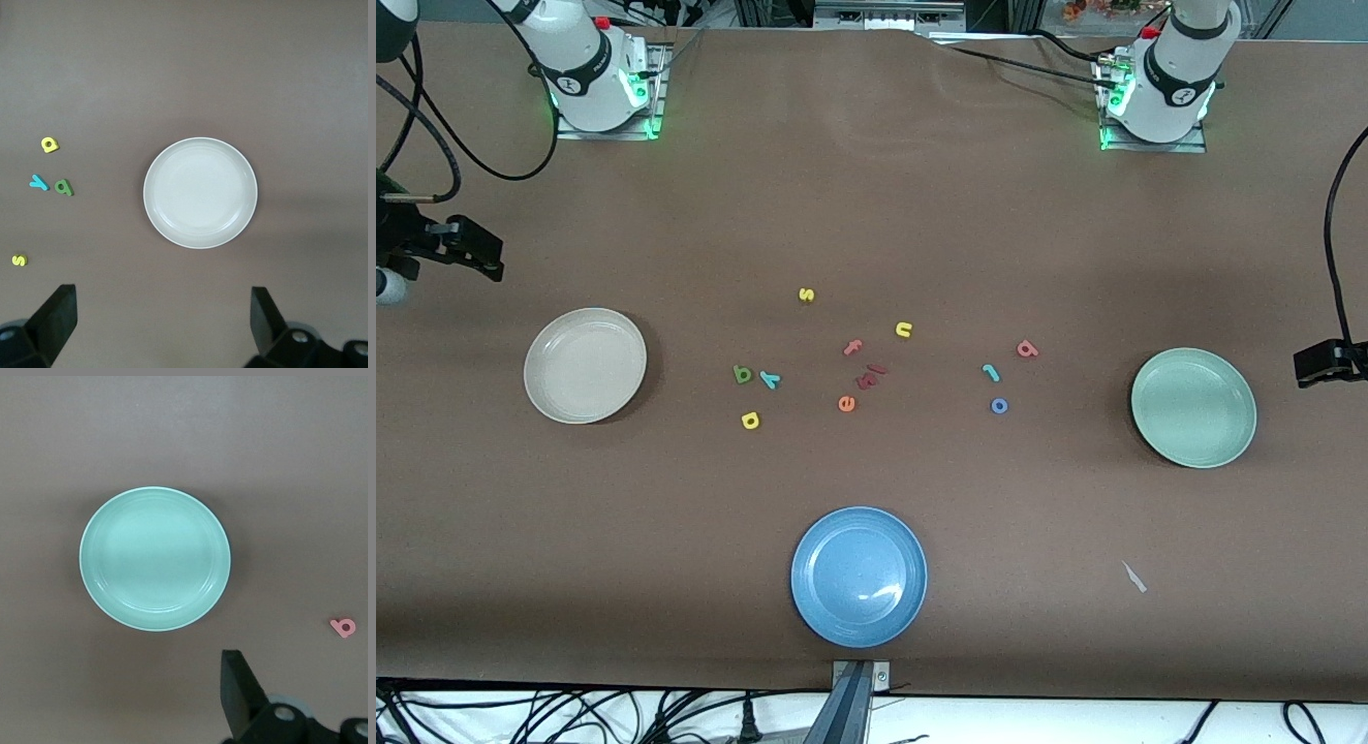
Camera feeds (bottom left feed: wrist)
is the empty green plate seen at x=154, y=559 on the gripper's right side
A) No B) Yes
B)
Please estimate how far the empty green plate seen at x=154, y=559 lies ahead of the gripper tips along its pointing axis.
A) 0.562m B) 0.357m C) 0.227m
B)
